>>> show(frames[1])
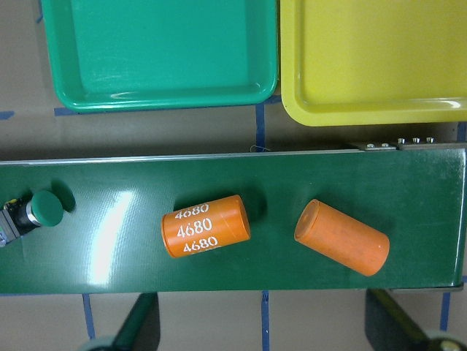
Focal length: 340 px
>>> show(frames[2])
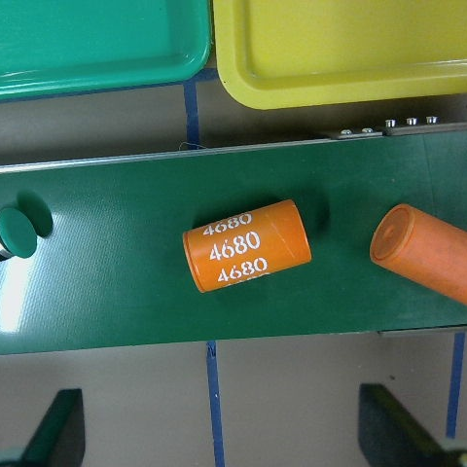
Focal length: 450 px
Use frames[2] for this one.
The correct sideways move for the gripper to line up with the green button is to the left.
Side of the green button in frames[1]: left.
